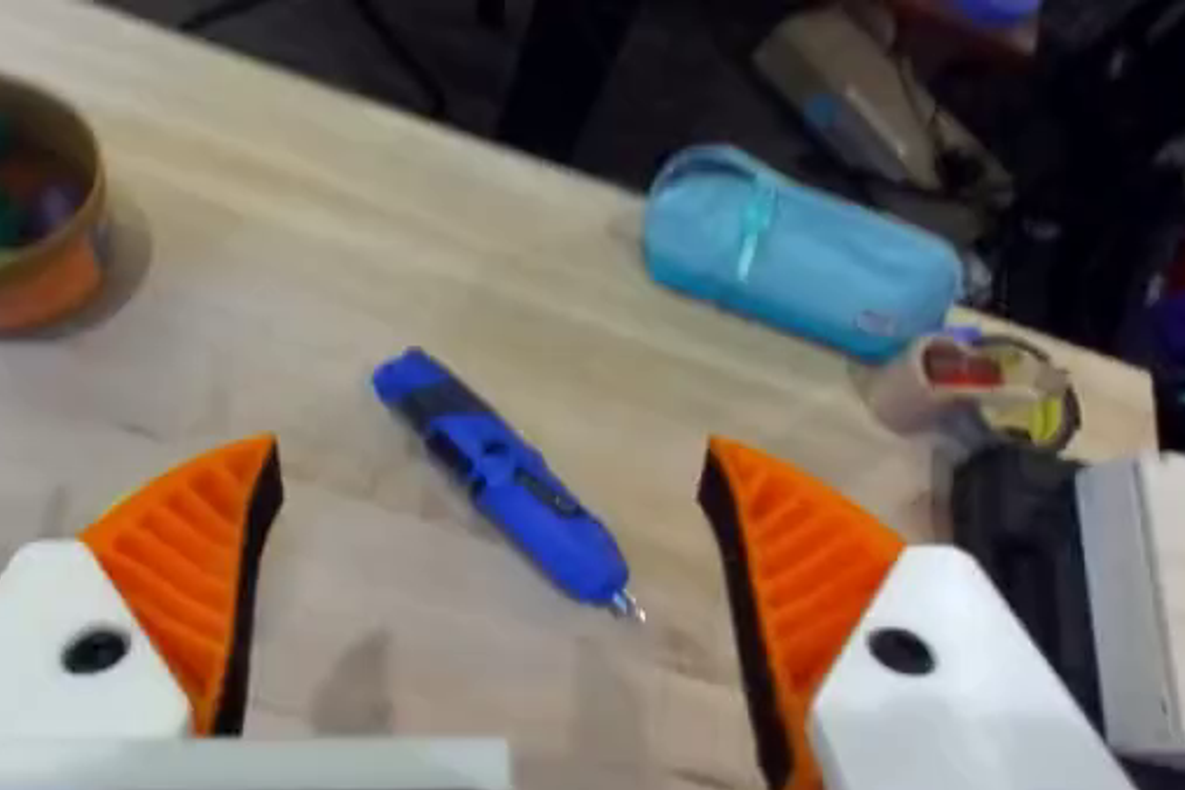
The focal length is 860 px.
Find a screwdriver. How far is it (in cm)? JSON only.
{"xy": [503, 482], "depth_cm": 50.6}
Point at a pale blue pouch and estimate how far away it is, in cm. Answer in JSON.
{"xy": [795, 253], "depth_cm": 60.7}
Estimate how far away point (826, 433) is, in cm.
62.8
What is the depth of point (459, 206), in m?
0.65
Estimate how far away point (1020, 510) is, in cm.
57.6
